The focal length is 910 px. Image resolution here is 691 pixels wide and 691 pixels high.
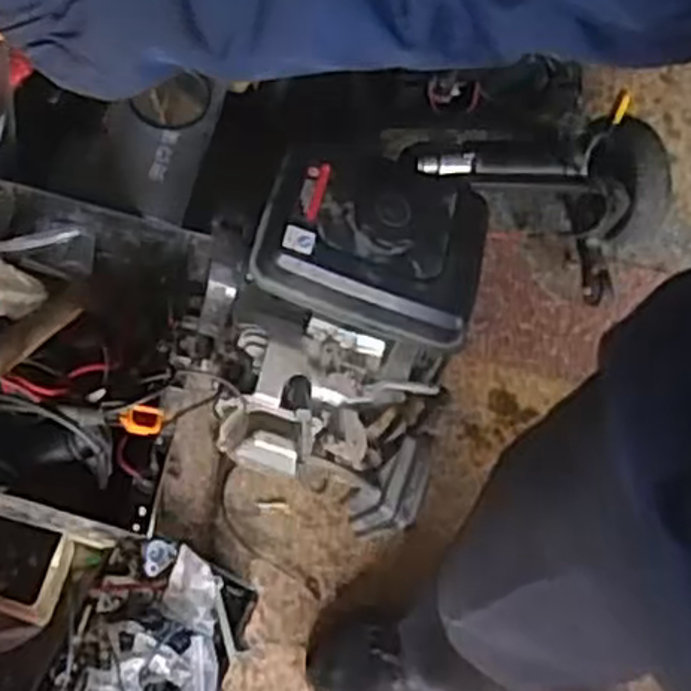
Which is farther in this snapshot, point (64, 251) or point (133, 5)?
point (64, 251)

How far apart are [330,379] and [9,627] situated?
1.494 feet

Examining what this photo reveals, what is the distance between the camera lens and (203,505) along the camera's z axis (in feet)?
4.109

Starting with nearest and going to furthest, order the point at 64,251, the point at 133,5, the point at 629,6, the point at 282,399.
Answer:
the point at 629,6 → the point at 133,5 → the point at 64,251 → the point at 282,399

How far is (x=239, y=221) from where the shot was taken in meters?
1.116

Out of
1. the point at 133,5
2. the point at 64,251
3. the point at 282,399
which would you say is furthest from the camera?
the point at 282,399

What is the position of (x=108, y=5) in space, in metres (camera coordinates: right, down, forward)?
(-0.092, -0.133, 0.333)

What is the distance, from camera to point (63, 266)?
37.90 inches

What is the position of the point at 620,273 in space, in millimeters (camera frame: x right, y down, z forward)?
(417, -125, 1533)

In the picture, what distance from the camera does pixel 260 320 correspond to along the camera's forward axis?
1.062 m

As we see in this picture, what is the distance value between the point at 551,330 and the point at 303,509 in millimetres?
488

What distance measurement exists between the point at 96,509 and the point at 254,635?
402mm

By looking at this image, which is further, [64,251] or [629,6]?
[64,251]

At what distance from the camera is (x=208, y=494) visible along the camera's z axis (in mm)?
1259

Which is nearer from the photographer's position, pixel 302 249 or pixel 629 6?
pixel 629 6

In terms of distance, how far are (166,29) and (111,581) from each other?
0.953 m

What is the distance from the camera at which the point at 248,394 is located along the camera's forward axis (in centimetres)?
104.0

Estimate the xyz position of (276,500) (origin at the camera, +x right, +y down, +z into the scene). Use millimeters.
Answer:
(-99, 195, 1278)

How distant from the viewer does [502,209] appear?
1.518 m

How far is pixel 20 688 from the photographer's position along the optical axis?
1102 millimetres

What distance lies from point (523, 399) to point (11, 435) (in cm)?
81.1

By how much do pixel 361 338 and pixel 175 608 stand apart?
39.9 centimetres

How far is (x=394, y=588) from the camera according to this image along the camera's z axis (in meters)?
1.299
